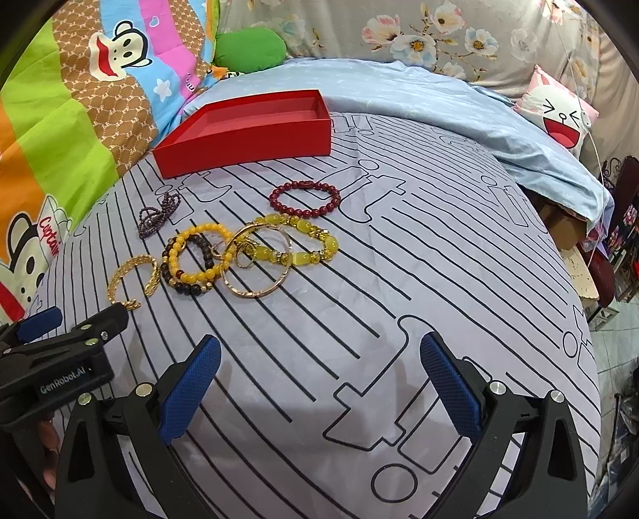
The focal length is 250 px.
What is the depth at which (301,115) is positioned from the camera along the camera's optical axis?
41.5 centimetres

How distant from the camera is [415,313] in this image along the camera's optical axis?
6.22 inches

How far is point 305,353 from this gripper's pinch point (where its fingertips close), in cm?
2.3

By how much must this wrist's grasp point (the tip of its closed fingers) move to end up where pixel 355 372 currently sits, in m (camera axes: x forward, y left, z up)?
(0.006, -0.020, -0.024)

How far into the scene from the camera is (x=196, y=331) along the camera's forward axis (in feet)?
0.499

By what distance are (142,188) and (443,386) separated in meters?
0.398

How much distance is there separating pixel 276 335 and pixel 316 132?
0.757ft

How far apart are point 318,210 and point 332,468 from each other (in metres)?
0.197

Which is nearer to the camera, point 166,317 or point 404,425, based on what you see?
point 404,425

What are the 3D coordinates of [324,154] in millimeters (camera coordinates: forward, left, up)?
(286, -5, 143)

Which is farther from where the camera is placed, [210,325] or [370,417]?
[210,325]

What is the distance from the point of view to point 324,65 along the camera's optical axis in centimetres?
79.6

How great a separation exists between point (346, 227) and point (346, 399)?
0.453 ft

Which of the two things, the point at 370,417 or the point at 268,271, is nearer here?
the point at 370,417

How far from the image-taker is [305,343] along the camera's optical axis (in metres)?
0.148

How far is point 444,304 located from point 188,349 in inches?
7.11

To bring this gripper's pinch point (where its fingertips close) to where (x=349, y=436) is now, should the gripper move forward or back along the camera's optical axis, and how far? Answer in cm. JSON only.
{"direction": "back", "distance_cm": 1.8}

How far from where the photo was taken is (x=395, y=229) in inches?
8.17

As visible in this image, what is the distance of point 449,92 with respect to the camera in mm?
603

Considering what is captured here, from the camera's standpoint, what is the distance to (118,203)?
260 mm

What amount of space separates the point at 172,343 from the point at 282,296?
87mm

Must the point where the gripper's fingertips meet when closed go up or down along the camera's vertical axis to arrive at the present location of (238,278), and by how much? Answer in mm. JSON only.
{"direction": "up", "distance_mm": 29}

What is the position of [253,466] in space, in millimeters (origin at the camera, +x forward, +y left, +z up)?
(99, 36, -107)

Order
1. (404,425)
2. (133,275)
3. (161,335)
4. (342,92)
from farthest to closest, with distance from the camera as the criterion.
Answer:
(342,92), (133,275), (161,335), (404,425)

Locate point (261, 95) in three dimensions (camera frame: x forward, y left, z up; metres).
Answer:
(0.399, 0.118, 0.349)

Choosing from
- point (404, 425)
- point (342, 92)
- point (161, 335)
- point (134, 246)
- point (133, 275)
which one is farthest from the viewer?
point (342, 92)

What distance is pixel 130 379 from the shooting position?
123mm
